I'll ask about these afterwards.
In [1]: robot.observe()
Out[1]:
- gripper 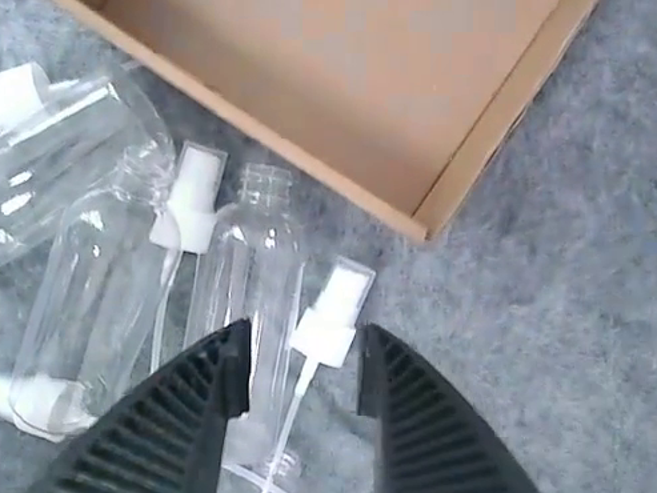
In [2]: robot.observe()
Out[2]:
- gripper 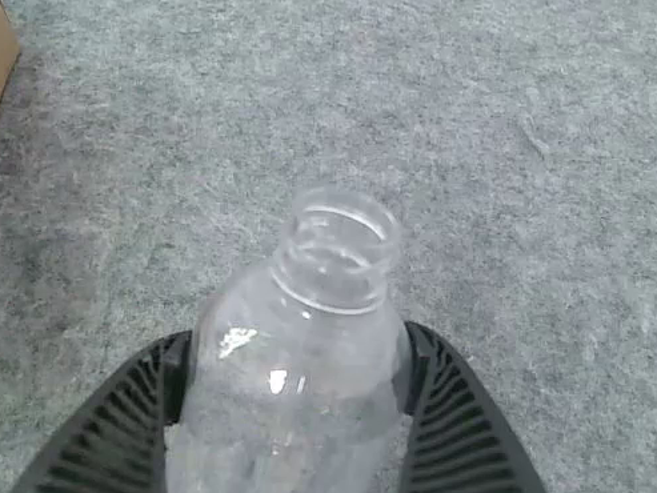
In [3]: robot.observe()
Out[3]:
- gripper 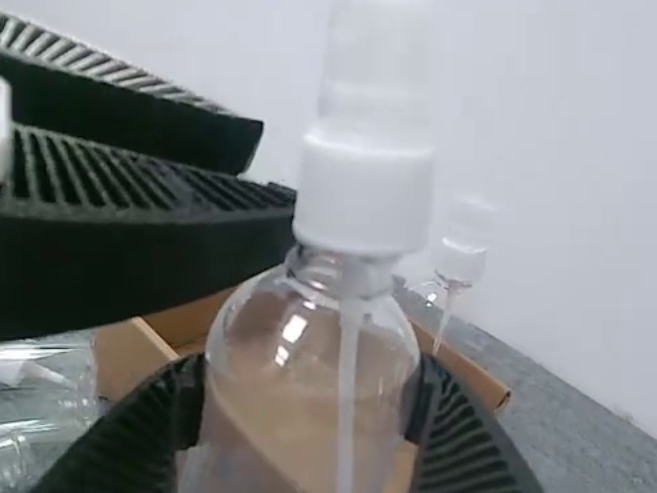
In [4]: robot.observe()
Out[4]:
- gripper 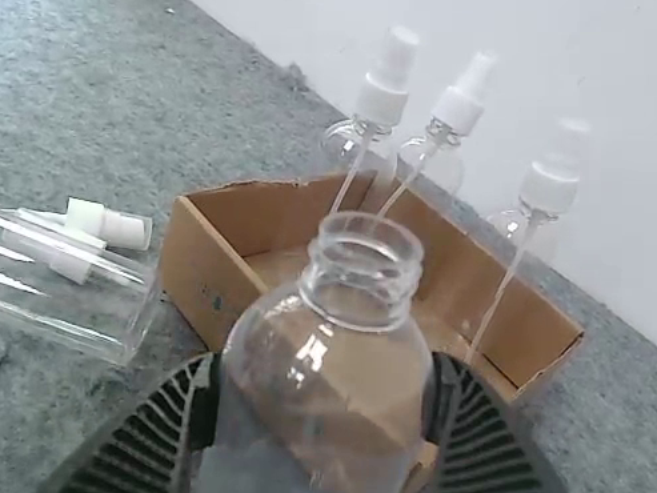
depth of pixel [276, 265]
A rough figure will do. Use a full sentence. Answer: Pixel [276, 265] sits 346 millimetres from the camera.
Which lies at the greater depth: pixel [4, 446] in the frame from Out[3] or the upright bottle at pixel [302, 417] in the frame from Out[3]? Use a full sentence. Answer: For pixel [4, 446] in the frame from Out[3] versus the upright bottle at pixel [302, 417] in the frame from Out[3], the deeper object is pixel [4, 446] in the frame from Out[3].
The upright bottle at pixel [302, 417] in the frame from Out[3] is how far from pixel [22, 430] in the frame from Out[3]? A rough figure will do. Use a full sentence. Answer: The straight-line distance between pixel [22, 430] in the frame from Out[3] and the upright bottle at pixel [302, 417] in the frame from Out[3] is 210 millimetres.
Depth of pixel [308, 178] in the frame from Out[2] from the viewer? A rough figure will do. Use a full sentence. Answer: Relative to the camera, pixel [308, 178] in the frame from Out[2] sits at a depth of 320 millimetres.
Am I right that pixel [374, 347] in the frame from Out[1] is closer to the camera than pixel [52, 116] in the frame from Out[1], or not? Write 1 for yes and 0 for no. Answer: 1
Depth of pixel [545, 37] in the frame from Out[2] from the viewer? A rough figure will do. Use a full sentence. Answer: The range from the camera to pixel [545, 37] in the frame from Out[2] is 401 millimetres.
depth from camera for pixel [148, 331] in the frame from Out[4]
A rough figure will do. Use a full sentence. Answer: Measured from the camera, pixel [148, 331] in the frame from Out[4] is 276 millimetres away.
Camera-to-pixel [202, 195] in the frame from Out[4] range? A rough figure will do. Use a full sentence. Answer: Pixel [202, 195] in the frame from Out[4] lies at roughly 282 millimetres from the camera.
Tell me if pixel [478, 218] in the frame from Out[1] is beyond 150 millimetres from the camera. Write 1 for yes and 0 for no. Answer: 1
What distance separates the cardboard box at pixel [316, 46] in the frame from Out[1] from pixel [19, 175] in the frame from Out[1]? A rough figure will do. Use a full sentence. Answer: A string stretched from the cardboard box at pixel [316, 46] in the frame from Out[1] to pixel [19, 175] in the frame from Out[1] would measure 140 millimetres.
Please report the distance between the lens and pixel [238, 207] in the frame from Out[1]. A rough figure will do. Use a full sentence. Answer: Relative to the camera, pixel [238, 207] in the frame from Out[1] sits at a depth of 260 millimetres.
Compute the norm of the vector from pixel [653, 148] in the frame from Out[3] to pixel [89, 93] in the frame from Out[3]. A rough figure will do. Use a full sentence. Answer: Between pixel [653, 148] in the frame from Out[3] and pixel [89, 93] in the frame from Out[3], the distance is 406 millimetres.
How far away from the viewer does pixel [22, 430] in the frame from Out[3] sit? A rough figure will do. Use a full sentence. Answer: Looking through the camera, pixel [22, 430] in the frame from Out[3] is about 263 millimetres away.
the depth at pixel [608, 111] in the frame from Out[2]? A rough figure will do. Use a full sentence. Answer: Pixel [608, 111] in the frame from Out[2] appears at a camera distance of 367 millimetres.
